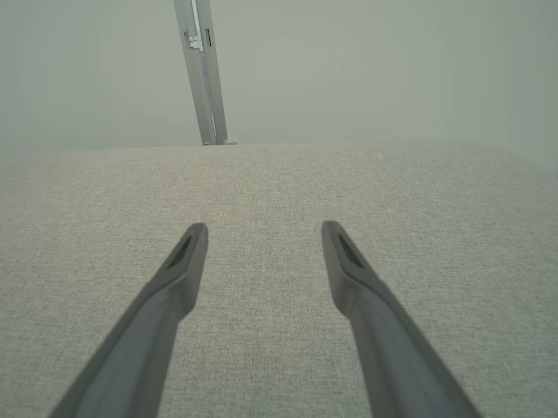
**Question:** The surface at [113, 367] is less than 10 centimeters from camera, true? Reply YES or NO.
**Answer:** YES.

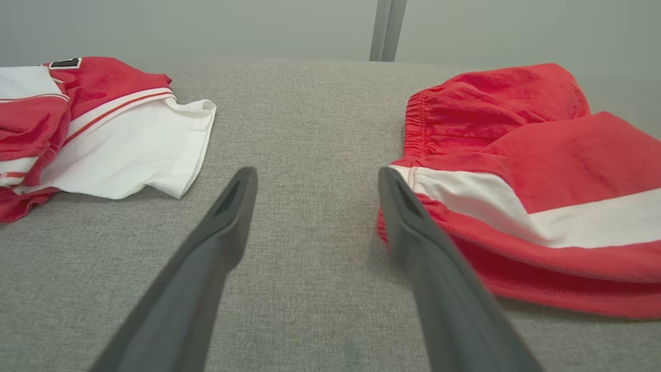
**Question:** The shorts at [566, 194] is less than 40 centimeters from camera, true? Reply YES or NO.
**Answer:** YES.

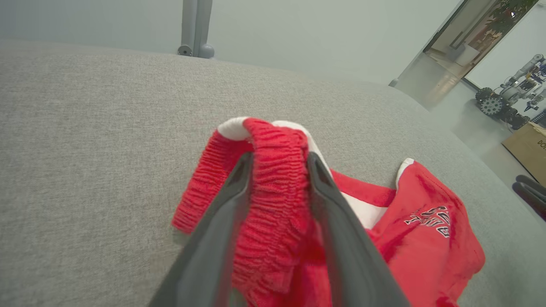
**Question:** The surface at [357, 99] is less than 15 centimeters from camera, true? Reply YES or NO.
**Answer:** NO.

